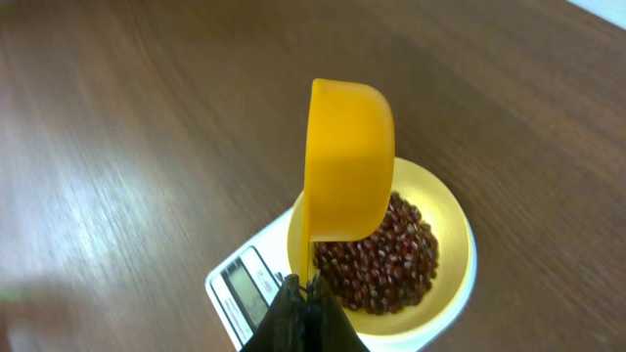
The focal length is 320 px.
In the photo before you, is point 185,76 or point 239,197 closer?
point 239,197

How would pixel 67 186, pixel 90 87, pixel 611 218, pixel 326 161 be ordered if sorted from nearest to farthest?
pixel 326 161, pixel 611 218, pixel 67 186, pixel 90 87

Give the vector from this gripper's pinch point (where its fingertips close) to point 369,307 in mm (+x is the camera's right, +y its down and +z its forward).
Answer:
(42, 60, 132)

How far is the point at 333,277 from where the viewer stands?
0.239 metres

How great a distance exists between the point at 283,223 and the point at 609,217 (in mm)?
275

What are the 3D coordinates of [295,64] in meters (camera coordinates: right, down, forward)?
(-0.018, -0.140, 0.398)

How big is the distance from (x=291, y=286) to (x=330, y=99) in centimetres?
6.0

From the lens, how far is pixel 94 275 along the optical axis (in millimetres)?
341

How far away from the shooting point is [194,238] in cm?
33.3

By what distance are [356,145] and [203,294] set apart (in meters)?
0.268

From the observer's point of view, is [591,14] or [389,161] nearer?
[389,161]

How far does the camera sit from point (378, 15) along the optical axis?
1.318 ft

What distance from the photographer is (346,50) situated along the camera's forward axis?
0.390 metres

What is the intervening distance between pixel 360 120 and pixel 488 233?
23.0 cm

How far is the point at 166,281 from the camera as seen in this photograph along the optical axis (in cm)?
32.1

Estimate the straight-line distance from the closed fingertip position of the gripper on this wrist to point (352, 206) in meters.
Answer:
0.029

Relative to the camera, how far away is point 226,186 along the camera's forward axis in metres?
0.349

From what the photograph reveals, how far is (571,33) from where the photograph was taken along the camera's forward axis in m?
0.334

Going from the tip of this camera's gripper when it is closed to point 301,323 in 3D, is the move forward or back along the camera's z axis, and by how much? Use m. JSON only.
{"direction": "back", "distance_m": 0.021}

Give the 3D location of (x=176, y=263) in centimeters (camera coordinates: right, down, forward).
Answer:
(-13.8, 9.1, 32.6)

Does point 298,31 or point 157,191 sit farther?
point 298,31

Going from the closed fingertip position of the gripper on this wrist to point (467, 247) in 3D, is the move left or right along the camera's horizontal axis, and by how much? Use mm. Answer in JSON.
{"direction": "right", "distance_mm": 96}

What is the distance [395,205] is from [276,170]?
14.2cm

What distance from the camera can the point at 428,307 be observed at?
0.204 m

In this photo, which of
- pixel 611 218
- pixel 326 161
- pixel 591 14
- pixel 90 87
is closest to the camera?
pixel 326 161

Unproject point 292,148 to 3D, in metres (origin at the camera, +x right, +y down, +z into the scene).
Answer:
(-0.019, -0.030, 0.350)

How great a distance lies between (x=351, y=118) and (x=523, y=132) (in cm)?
27.8
